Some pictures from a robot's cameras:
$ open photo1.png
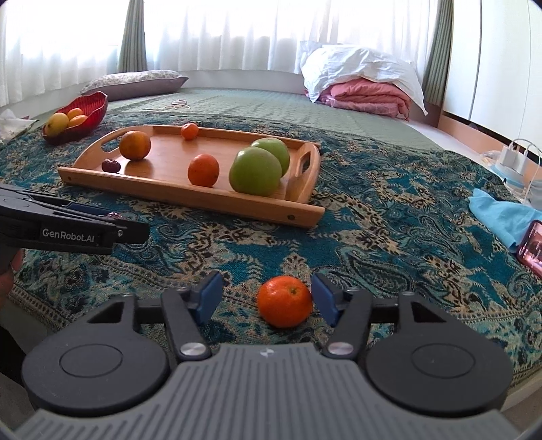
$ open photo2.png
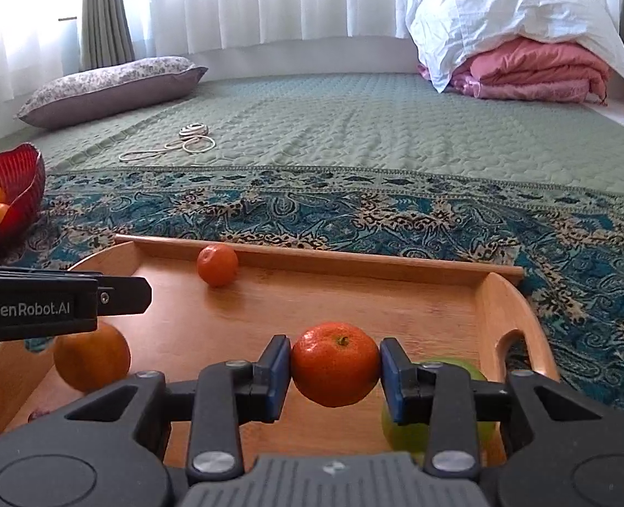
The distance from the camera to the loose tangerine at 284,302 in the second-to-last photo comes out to 14.8 centimetres.
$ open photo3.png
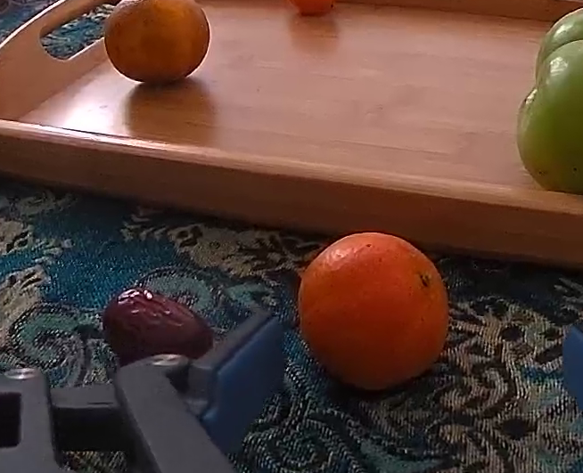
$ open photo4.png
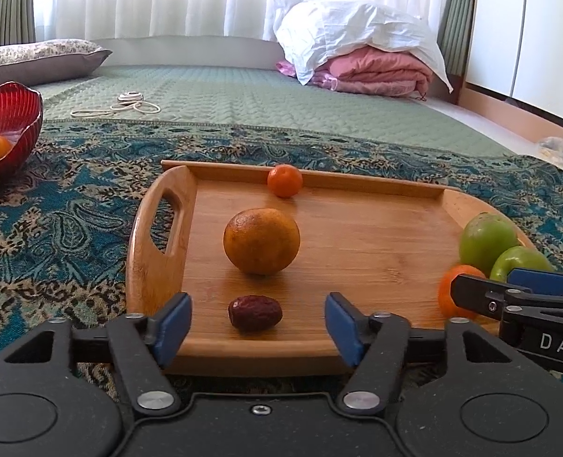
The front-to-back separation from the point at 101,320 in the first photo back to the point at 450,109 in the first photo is 110.5 centimetres.
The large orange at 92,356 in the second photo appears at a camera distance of 21.3 centimetres.
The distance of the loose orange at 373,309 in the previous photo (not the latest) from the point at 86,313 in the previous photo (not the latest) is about 9.5 centimetres.
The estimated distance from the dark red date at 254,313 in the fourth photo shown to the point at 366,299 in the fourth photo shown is 9.1 centimetres.
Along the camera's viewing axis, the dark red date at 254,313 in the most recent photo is 19.8 centimetres out.
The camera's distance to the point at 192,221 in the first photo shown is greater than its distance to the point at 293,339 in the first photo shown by 10.7 centimetres.
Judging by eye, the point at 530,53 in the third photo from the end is 95.4 centimetres from the camera.
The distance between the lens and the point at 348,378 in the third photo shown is 16.5 centimetres.
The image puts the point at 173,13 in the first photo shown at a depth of 131.9 centimetres.
